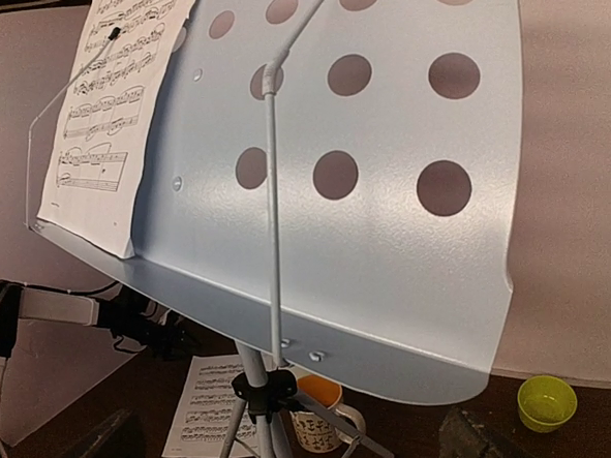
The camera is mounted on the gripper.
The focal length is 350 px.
finger alignment to the stand seen at (384, 207): right: 1 in, then up: 2 in
the stand seen at (384, 207) z distance from camera: 5 in
